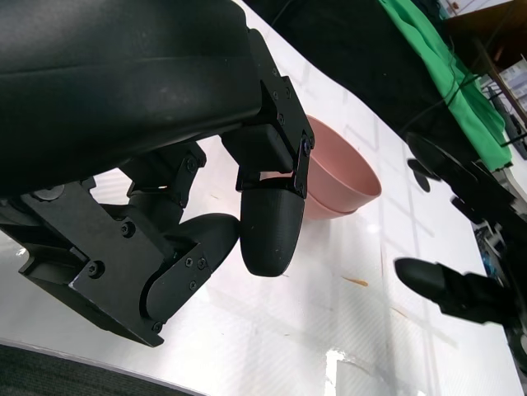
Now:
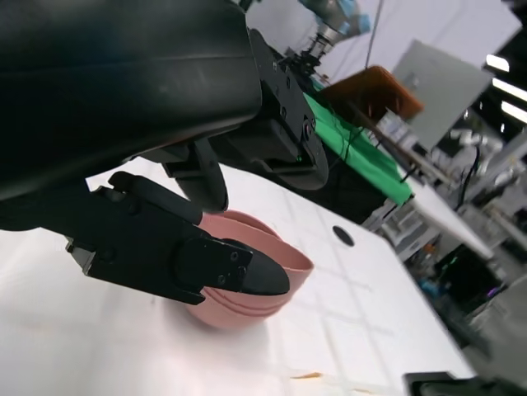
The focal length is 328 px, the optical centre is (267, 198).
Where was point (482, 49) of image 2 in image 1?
out of view
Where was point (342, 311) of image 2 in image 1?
[401, 243]
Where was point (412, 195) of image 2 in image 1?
[509, 164]
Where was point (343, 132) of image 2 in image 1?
[457, 74]
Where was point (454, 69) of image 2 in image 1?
out of view
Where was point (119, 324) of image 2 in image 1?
[215, 180]
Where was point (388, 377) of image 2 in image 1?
[425, 311]
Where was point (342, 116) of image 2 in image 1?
[461, 56]
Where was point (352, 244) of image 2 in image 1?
[427, 190]
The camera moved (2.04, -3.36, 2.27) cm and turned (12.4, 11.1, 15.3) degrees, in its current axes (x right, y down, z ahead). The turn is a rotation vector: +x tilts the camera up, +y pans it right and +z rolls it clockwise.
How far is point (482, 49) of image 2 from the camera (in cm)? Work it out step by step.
Match in image 1: out of view, so can't triangulate
Depth by eye ≈ 210.8 cm
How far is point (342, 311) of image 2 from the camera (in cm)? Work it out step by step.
Match in image 1: (401, 243)
Lens distortion: small
Without the rotation = (401, 243) rotated by (-12.4, -11.1, -15.3) degrees = (352, 284)
Disparity in y = 284 - 311 = -27 px
Pixels from centre = 284 - 198 = 86 px
Depth = (focal length × move down - pixels from centre × move ahead) / disparity = (328 × (-3.36) - 86 × 2.27) / (-27) = (-1102.08 - 195.22) / (-27) = -1297.3 / (-27) = 48.0 cm
